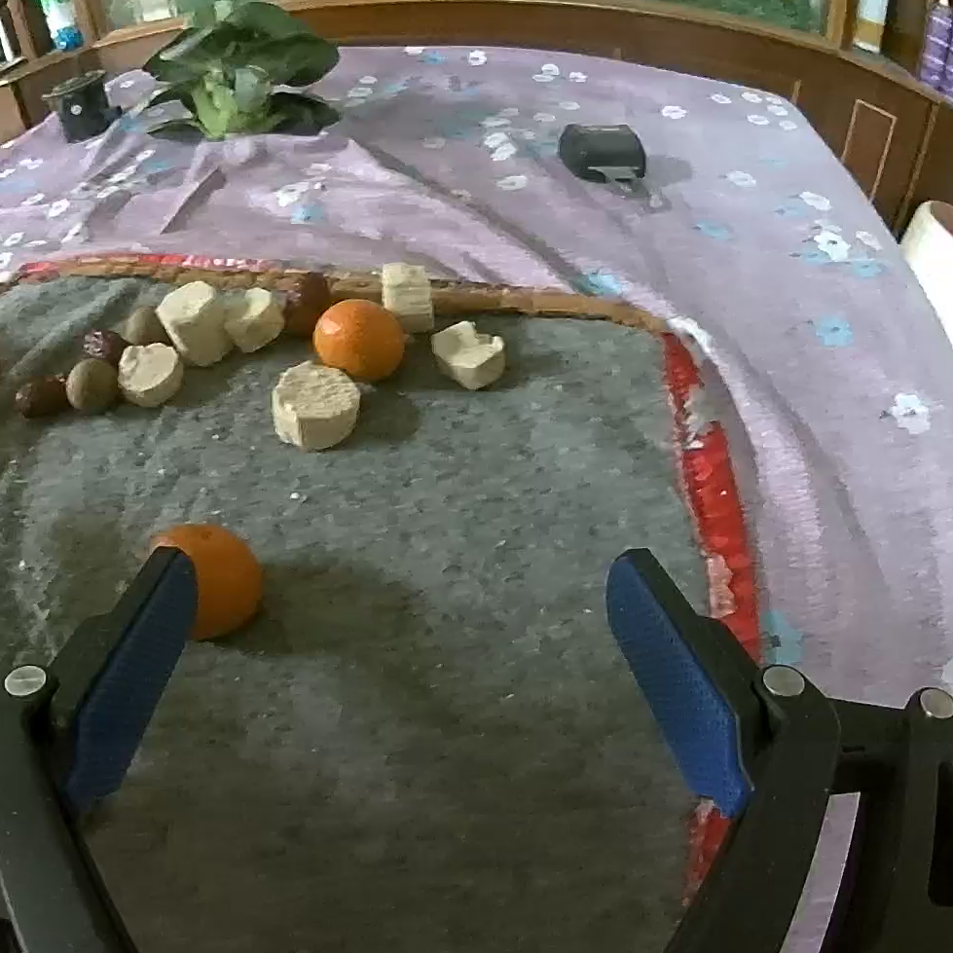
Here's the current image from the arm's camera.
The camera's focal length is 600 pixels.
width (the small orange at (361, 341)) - 3.3 centimeters
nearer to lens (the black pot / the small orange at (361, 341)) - the small orange
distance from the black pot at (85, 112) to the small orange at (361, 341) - 50.1 centimeters
